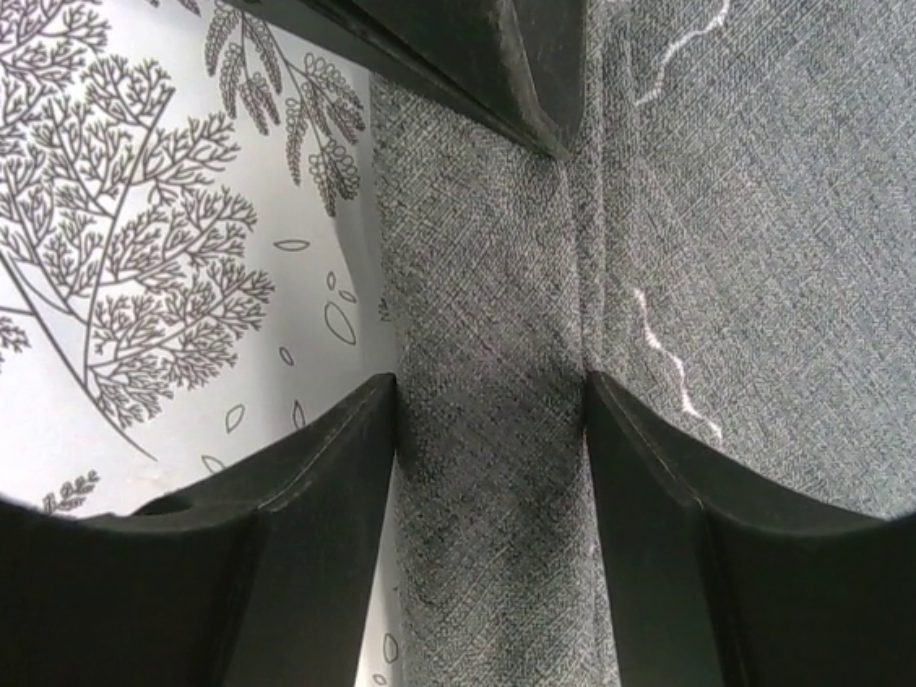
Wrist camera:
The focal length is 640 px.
**Question:** How far forward along the gripper's axis does the cloth at 767,239 sit relative to the gripper's fingertips? [centimetres] A rough figure will do. Digits only.
**Answer:** 4

**Question:** Does reaching the cloth at 767,239 mean moving the hand left or right?
**Answer:** right

